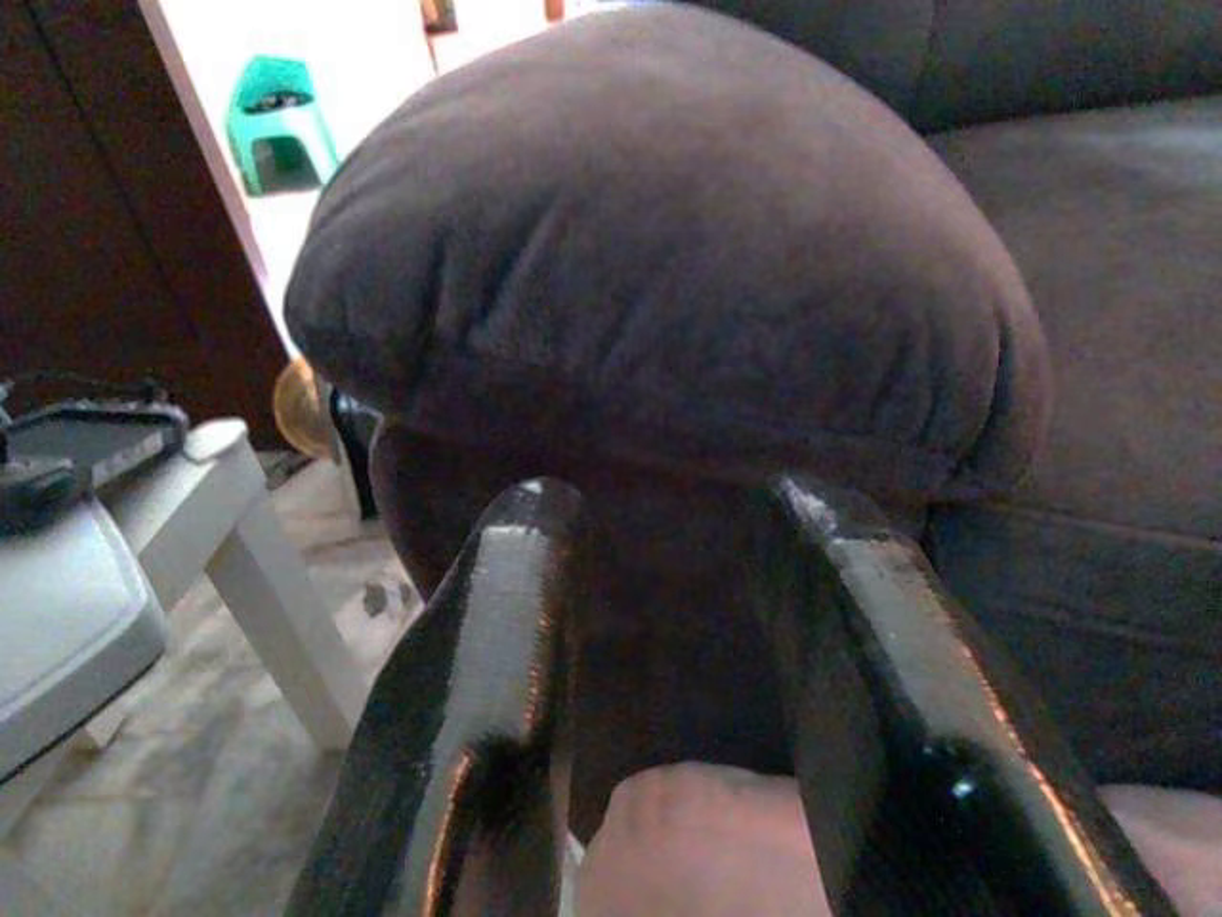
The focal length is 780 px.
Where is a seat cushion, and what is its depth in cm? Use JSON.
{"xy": [642, 239], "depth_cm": 21.7}
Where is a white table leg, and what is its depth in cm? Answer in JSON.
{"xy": [256, 572], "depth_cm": 60.3}
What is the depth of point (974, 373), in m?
0.232
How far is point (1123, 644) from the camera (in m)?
0.304
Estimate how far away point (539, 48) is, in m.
0.298
